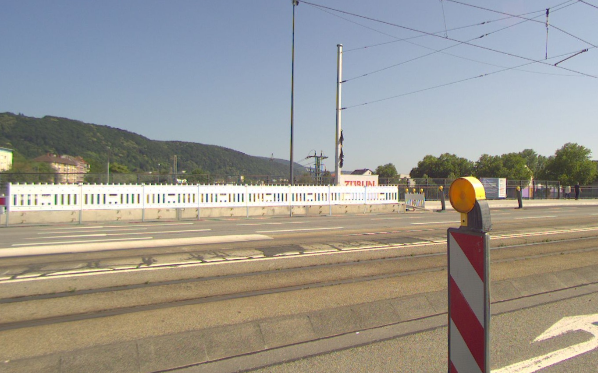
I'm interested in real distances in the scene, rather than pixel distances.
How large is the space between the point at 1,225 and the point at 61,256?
9.59 metres

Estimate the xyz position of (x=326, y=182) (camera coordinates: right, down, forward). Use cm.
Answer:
(141, -19, 2185)

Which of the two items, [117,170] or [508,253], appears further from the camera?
[117,170]

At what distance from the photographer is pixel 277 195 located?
20.7 metres

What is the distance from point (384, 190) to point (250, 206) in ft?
25.1

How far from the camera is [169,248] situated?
810cm

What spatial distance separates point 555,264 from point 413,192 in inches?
787

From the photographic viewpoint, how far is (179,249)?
7992 millimetres

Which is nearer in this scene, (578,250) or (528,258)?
(528,258)

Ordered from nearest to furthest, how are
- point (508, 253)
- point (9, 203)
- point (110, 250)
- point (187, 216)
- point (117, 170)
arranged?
point (508, 253), point (110, 250), point (9, 203), point (187, 216), point (117, 170)

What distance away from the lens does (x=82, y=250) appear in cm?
807

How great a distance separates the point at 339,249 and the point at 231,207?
40.3 ft

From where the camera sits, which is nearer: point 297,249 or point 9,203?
point 297,249

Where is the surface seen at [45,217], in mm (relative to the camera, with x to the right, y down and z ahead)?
(-9085, 1076, 16478)

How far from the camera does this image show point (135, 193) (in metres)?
17.9

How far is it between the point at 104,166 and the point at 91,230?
8247 mm

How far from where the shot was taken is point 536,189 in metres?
41.4

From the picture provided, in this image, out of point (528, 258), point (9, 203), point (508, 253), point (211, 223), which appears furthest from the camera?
point (9, 203)

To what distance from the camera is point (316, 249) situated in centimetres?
768

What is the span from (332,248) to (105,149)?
15904 millimetres

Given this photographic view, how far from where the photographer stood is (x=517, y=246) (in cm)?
813

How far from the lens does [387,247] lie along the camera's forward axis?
7.95m

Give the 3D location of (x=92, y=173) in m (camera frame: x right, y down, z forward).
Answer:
(-11.29, -0.71, 24.89)
